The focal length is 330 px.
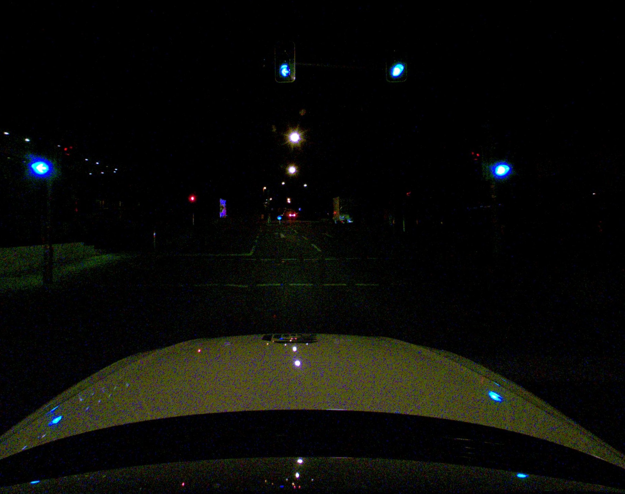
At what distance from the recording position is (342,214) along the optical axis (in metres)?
31.5

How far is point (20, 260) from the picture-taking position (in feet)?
25.8

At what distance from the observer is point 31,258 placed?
27.0 feet

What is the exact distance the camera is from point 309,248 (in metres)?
14.2

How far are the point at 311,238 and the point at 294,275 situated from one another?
37.0 ft

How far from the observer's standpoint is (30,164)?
7113mm

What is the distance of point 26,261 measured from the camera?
8.08 metres

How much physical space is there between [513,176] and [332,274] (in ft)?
87.1

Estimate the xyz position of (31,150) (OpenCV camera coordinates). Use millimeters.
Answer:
(-7197, -2394, 7774)

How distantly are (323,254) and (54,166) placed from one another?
847 centimetres

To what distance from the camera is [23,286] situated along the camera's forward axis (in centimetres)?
648

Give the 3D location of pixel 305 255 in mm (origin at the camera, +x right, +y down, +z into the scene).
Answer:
(-261, 281, 12244)

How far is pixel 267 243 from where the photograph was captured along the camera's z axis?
54.1 ft

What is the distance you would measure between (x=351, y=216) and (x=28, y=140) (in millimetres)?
26700

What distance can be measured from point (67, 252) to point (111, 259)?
1.23m

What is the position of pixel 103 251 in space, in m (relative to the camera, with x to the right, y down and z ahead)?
(-7.41, 0.17, 11.36)

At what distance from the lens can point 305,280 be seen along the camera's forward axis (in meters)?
7.66
